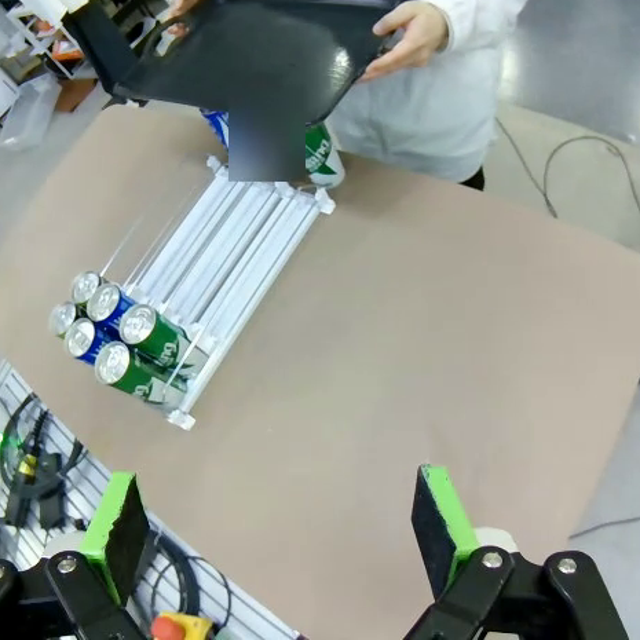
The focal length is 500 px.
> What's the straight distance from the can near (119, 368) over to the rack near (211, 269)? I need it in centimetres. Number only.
26
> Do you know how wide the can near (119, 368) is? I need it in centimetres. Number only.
4
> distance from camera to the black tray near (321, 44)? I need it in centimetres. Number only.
52
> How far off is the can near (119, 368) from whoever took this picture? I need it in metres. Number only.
0.55
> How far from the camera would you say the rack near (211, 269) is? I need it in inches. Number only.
30
